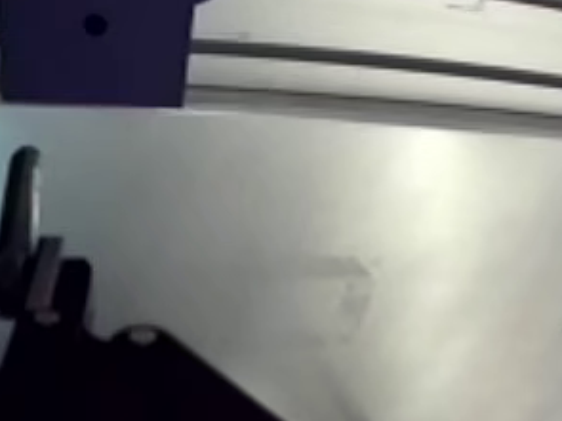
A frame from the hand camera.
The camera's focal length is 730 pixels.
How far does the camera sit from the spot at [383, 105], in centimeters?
Close to 39.6 cm.
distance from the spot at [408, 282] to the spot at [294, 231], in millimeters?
Somewhere around 102 mm.
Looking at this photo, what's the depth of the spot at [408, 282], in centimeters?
Estimated at 49.5 cm.
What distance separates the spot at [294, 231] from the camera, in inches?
About 17.5 in from the camera.
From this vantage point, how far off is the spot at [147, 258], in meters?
0.443 m, roughly.
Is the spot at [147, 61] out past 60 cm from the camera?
No.
